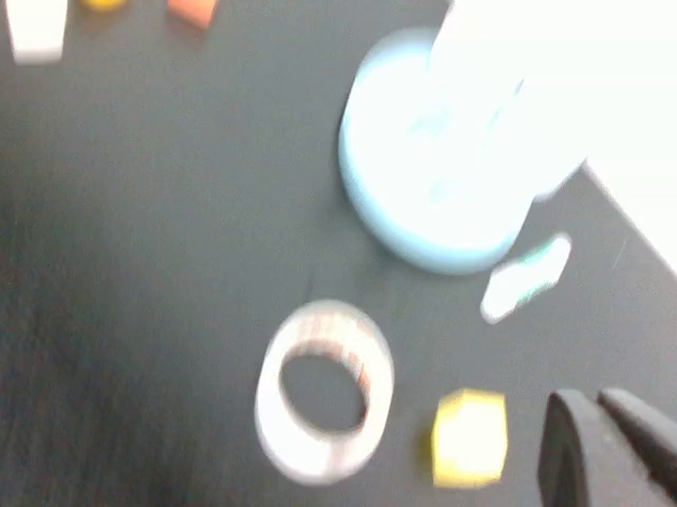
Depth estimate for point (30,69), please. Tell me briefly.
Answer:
Approximately 49.2 centimetres.
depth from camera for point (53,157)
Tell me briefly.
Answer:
Maybe 47.3 centimetres.
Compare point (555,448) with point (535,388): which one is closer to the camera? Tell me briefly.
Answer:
Closer: point (555,448)
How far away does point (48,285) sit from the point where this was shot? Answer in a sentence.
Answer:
I'd say 43.5 centimetres.
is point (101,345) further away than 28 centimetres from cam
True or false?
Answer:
True
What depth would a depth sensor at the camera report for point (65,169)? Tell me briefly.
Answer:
47.2 centimetres or so.
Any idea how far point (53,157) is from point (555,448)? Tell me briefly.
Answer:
About 45.2 centimetres, straight-line.
